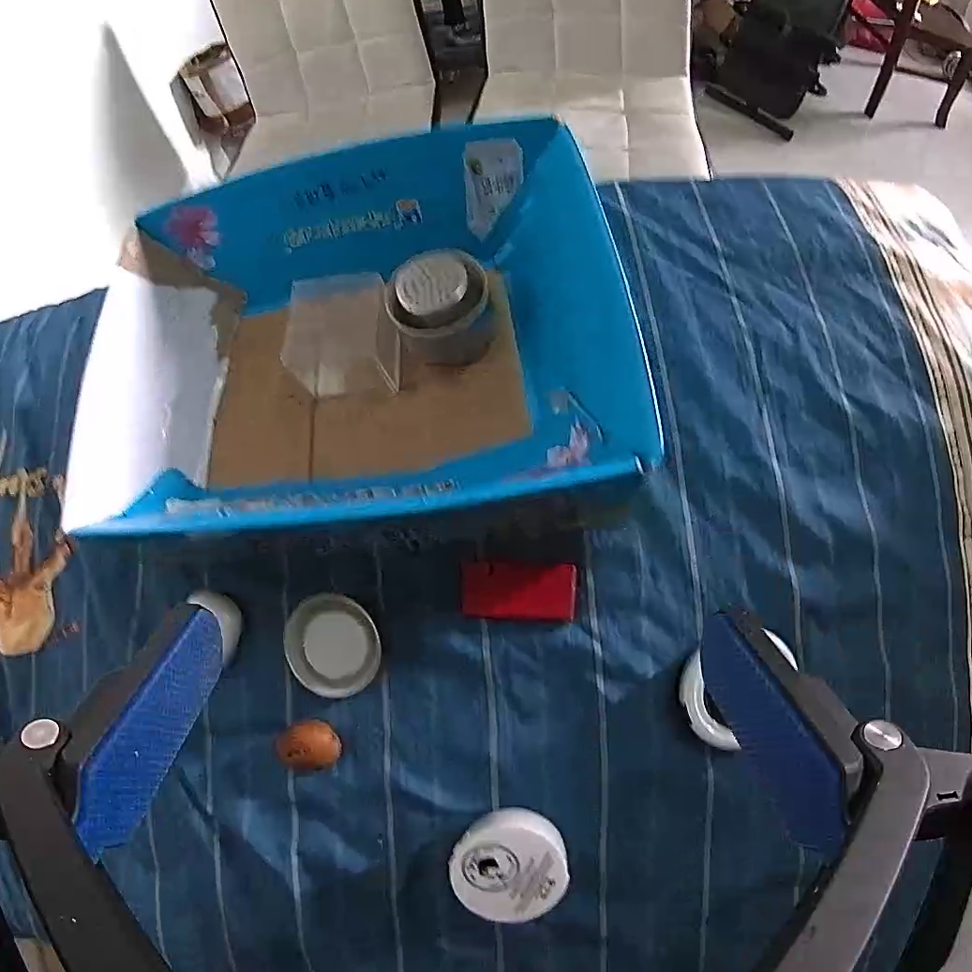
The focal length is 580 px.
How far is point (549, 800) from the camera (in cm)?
28.8
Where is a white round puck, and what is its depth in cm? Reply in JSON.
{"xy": [509, 862], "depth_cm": 24.9}
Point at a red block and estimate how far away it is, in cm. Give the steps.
Position in the image: (518, 590)
Edges: (460, 588), (577, 593)
Size in pixels = sqrt((577 - 460)**2 + (593 - 588)**2) = 117 px
True size ~ 6.9 cm
Distance = focal length * true size / size in pixels = 580 * 6.9 / 117 = 34.2 cm
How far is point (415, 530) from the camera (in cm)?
30.4
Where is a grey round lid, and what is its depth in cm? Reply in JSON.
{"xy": [334, 644], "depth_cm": 32.2}
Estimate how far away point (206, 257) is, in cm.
40.4
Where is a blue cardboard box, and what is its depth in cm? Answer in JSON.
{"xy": [605, 305], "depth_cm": 29.9}
